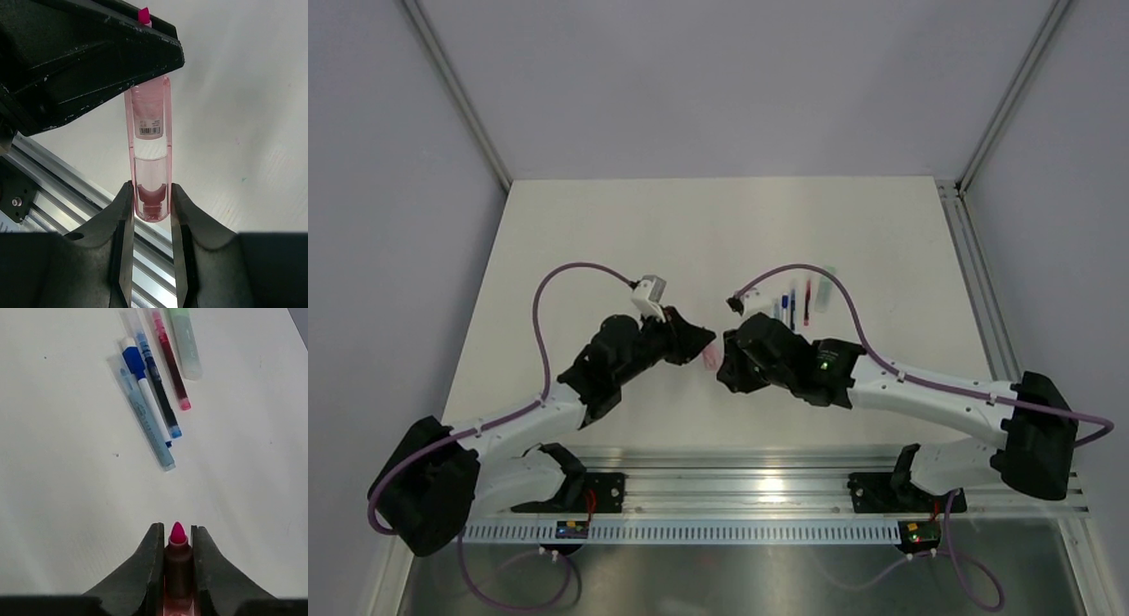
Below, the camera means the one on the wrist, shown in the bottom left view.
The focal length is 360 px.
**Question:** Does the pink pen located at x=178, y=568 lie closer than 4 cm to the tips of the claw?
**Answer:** Yes

